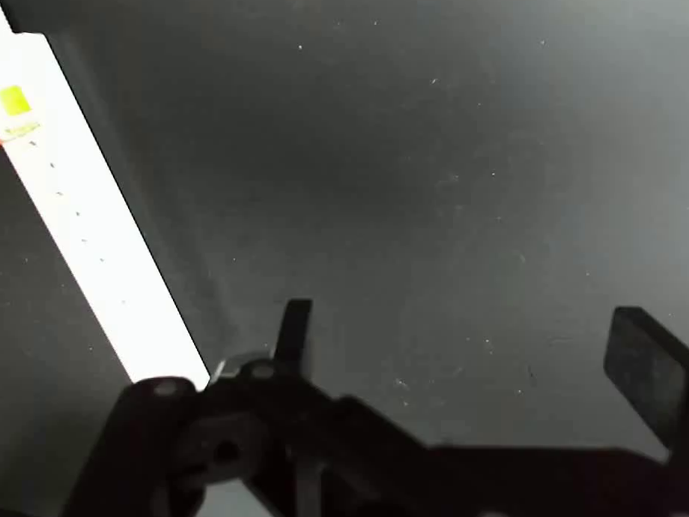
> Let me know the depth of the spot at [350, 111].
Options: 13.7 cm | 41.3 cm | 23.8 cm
41.3 cm
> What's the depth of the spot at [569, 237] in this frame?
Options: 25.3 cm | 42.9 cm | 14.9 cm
42.9 cm
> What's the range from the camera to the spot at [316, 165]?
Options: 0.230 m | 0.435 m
0.435 m
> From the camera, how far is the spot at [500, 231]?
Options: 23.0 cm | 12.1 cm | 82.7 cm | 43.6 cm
43.6 cm
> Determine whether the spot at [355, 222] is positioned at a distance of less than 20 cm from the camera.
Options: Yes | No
No
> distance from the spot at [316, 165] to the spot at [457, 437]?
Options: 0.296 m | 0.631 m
0.296 m
